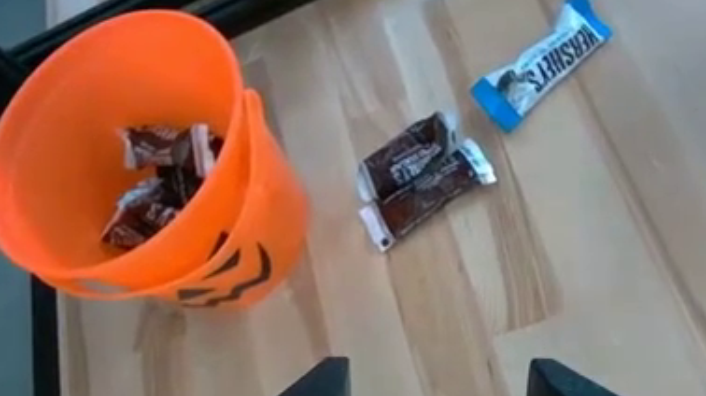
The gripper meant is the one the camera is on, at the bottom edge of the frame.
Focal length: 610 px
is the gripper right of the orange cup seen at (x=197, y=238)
Yes.
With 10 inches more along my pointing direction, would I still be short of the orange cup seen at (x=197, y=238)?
No.
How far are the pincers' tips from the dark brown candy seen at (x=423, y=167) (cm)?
~25.9 centimetres.
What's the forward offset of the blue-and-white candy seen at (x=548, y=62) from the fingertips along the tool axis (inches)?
~10.7 inches.
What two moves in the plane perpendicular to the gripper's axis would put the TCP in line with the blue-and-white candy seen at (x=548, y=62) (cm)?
7.5 centimetres to the right, then 5.5 centimetres up.
